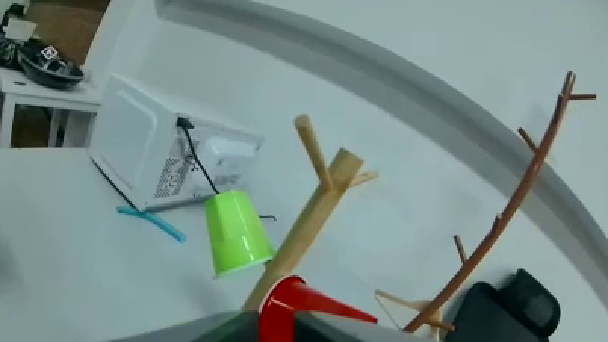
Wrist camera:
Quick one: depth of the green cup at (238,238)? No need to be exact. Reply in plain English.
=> Estimated at 21cm.
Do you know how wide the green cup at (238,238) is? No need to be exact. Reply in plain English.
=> Roughly 5cm.
